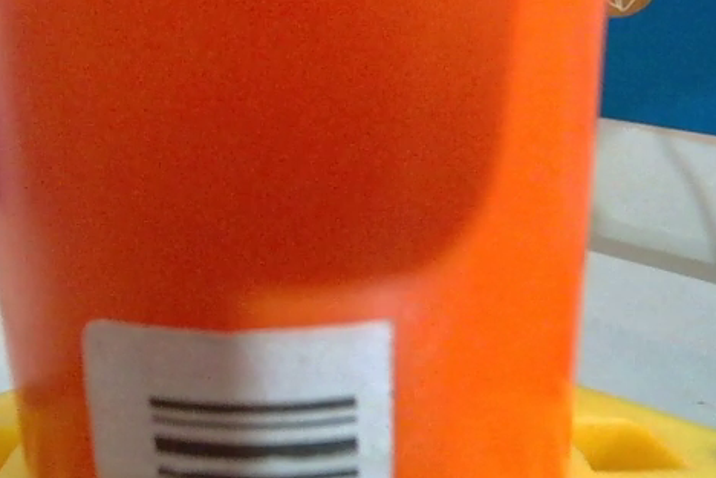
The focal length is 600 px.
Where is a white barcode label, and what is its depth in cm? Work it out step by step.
Position in the image: (248, 432)
Edges: (92, 428), (390, 428)
Size in pixels = 390 - 92 = 298 px
Physical size ~ 2.6 cm
Distance = focal length * physical size / size in pixels = 600 * 2.6 / 298 = 5.2 cm
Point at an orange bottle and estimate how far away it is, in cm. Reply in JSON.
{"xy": [279, 42], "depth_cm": 4.4}
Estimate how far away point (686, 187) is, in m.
0.61
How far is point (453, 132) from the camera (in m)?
0.05
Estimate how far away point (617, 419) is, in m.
0.07
